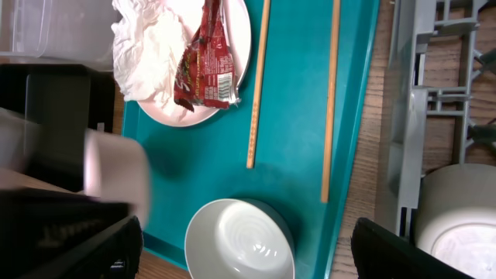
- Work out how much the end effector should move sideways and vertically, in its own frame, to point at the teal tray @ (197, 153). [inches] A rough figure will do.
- left by 2 inches, down by 3 inches
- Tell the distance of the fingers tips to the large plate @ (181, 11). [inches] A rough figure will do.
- 12 inches
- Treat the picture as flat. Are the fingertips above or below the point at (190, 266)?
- above
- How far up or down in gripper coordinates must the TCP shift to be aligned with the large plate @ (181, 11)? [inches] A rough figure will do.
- up by 3 inches
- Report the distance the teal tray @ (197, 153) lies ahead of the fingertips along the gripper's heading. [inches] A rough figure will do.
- 8 inches
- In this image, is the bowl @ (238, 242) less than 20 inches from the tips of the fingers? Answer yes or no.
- yes
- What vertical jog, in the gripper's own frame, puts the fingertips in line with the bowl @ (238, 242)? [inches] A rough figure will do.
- down by 6 inches
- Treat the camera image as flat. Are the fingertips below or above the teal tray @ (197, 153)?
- below
